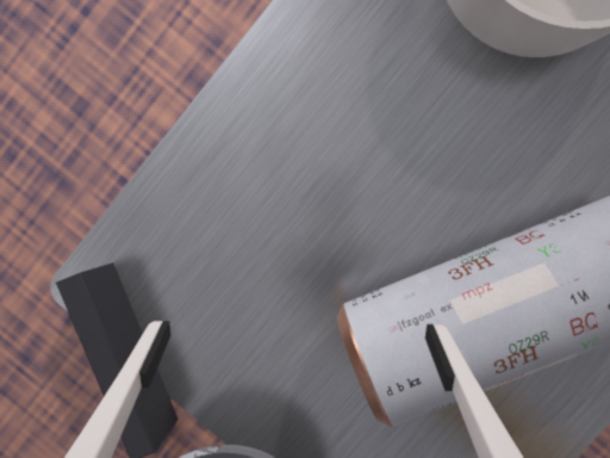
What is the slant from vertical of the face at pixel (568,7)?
90°
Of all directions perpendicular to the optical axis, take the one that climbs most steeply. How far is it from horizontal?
5°
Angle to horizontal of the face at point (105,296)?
90°
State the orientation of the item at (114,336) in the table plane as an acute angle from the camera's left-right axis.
68°
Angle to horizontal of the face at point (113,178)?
0°
